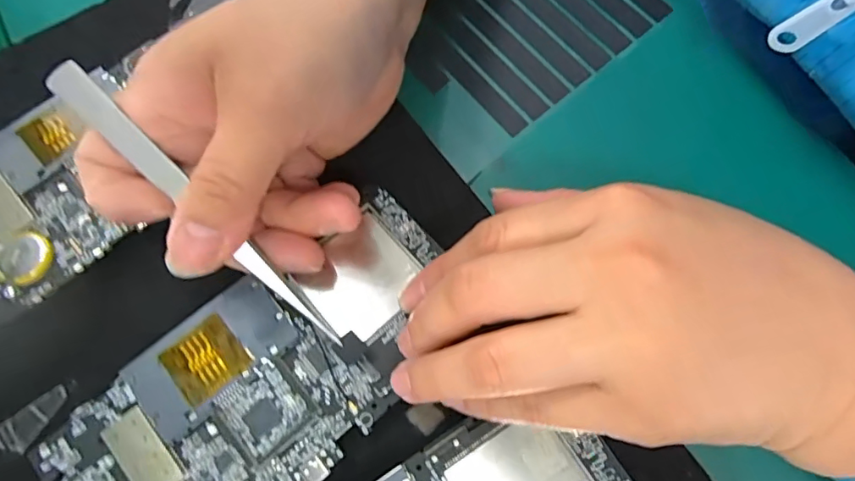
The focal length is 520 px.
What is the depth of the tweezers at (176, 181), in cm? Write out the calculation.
Edge pixels: (57, 66), (336, 343)
Actual size parallel to the image plane ≈ 13.0 cm
Apparent size = √((336 - 57)² + (343 - 66)²) = 393 px
Depth = focal length × actual size / apparent size = 520 × 13.0 / 393 = 17.2 cm
